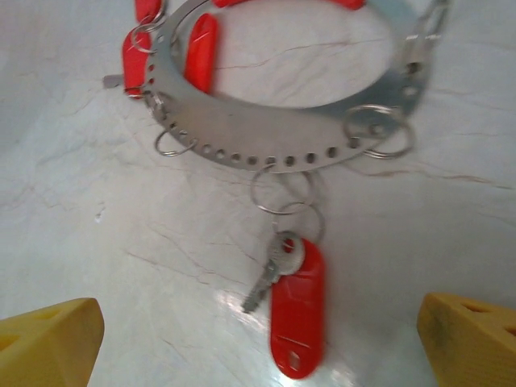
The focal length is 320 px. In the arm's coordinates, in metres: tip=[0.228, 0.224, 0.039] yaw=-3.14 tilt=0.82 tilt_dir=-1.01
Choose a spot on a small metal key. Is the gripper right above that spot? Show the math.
Small metal key: at (285, 251)
Spot straight below the gripper: (292, 304)
Error right in the picture ~ -0.004 m
Error up in the picture ~ 0.019 m
Picture right, in the arm's axes = (cos(yaw), sin(yaw)) = (cos(-3.14), sin(-3.14)) = (-1.000, -0.002)
Picture up, in the arm's axes = (-sin(yaw), cos(yaw)) = (0.002, -1.000)
Move = error right * picture right + error up * picture up = -0.004 * (-1.000, -0.002) + 0.019 * (0.002, -1.000) = (0.004, -0.019) m
New position = tip + move = (0.228, 0.224) + (0.004, -0.019) = (0.232, 0.205) m
Length of the move = sqrt(0.004**2 + (-0.019)**2) = 0.019 m
Lined up (within 0.02 m)? 0.019 < 0.02, so yes
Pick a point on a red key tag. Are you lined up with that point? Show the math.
Red key tag: at (298, 293)
Spot straight below the gripper: (292, 304)
Error right in the picture ~ 0.003 m
Error up in the picture ~ 0.004 m
Picture right, in the arm's axes = (cos(yaw), sin(yaw)) = (cos(-3.14), sin(-3.14)) = (-1.000, -0.002)
Picture up, in the arm's axes = (-sin(yaw), cos(yaw)) = (0.002, -1.000)
Move = error right * picture right + error up * picture up = 0.003 * (-1.000, -0.002) + 0.004 * (0.002, -1.000) = (-0.003, -0.004) m
New position = tip + move = (0.228, 0.224) + (-0.003, -0.004) = (0.225, 0.220) m
Length of the move = sqrt((-0.003)**2 + (-0.004)**2) = 0.005 m
Lined up (within 0.02 m)? 0.005 < 0.02, so yes
